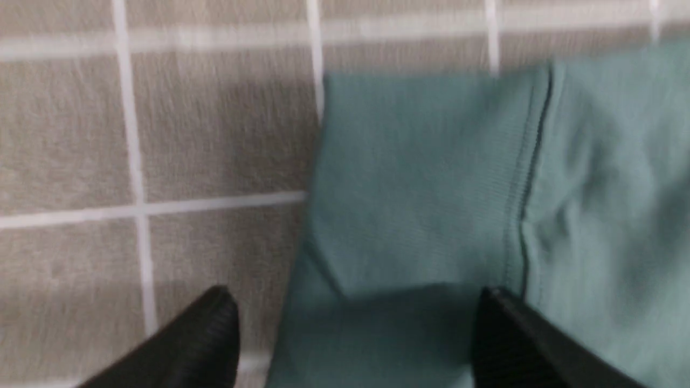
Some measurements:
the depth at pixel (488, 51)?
Pixel (488, 51) sits 0.129 m from the camera.
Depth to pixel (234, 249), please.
The z-distance from the camera to pixel (234, 249) is 0.120 m.
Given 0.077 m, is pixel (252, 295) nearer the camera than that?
No
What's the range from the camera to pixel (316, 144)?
The depth of pixel (316, 144) is 0.123 m.
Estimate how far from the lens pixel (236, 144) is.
The depth of pixel (236, 144) is 0.122 m.
